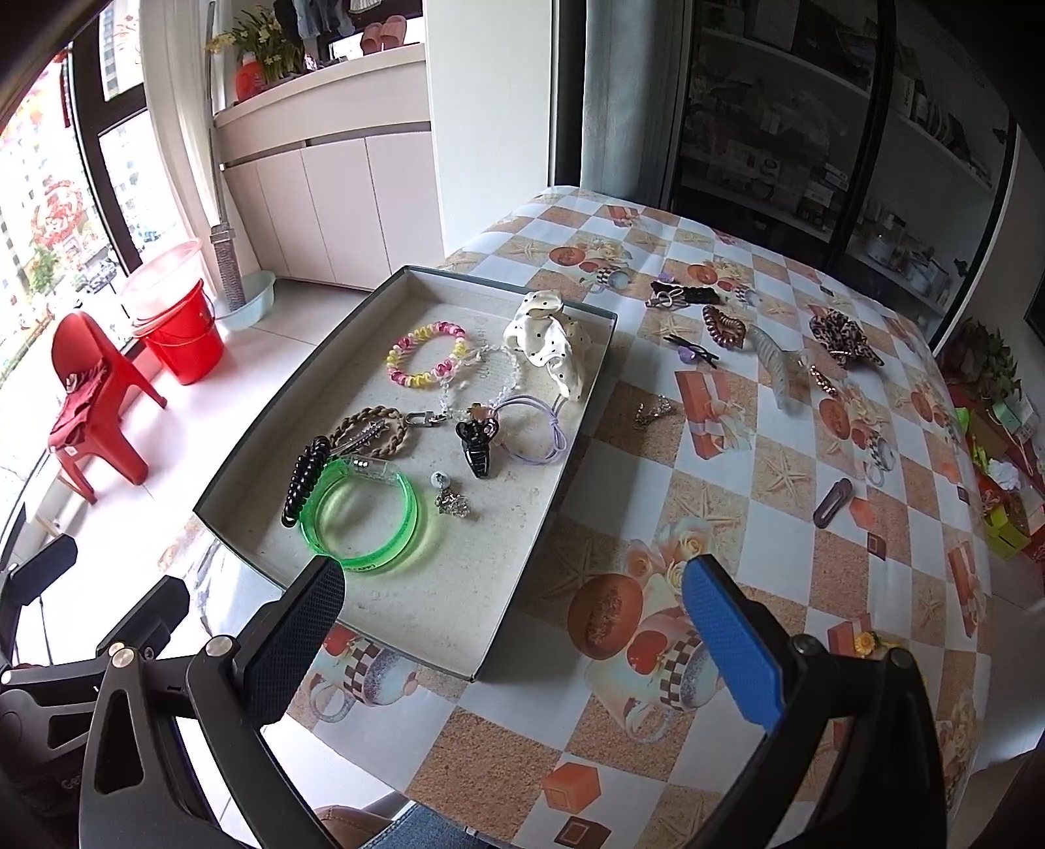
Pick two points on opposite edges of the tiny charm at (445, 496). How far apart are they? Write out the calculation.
True size ≈ 3.2 cm
Edge pixels: (431, 477), (461, 517)
Apparent size = √((461 − 431)² + (517 − 477)²) = 50 px
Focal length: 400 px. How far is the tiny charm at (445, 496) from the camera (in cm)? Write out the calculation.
Distance from the camera = focal length × true size / apparent size = 400 × 3.2 / 50 = 25.6 cm
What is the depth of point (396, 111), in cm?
70.1
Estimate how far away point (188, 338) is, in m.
1.030
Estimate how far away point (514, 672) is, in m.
0.193
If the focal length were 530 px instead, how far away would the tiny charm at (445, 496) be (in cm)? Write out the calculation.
Distance from the camera = focal length × true size / apparent size = 530 × 3.2 / 50 = 33.9 cm
